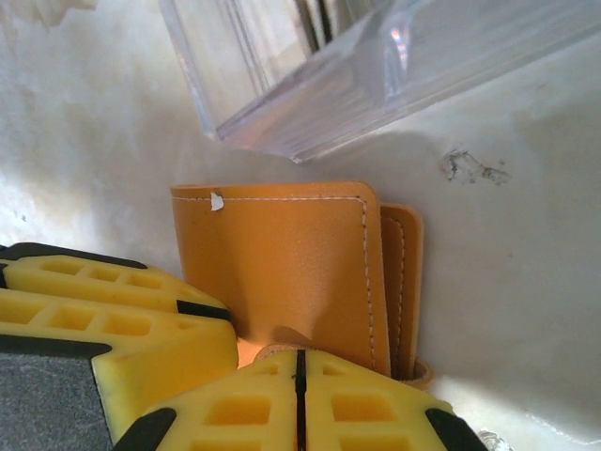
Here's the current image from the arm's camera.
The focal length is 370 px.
<question>Identify the one closer to the camera: point (292, 274) or point (137, 211).</question>
<answer>point (292, 274)</answer>
<question>I need to know if point (157, 331) is closer than 0.2 meters to the camera. Write 1 for yes and 0 for no.</question>
<answer>1</answer>
<question>Now determine: point (205, 172) or point (379, 244), which is farther from the camera?</question>
<answer>point (205, 172)</answer>
